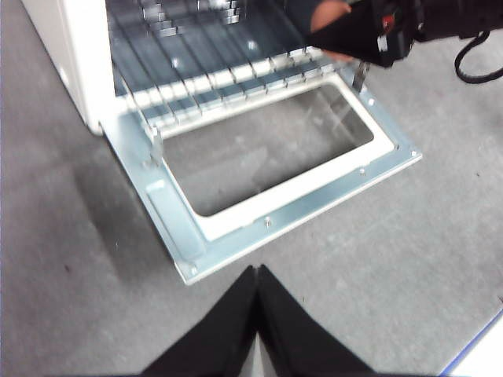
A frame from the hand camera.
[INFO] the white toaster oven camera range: 0.398 meters.
